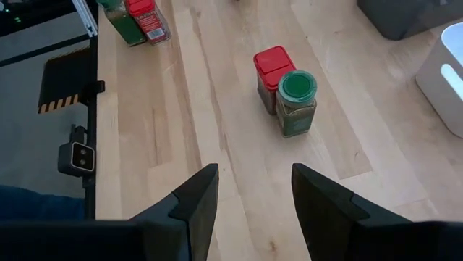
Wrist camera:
Estimate the offset from the camera to the green-lidded jar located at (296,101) in centimeters, expressed along x right, y down, z forward.
Answer:
(7.3, -3.4, 26.5)
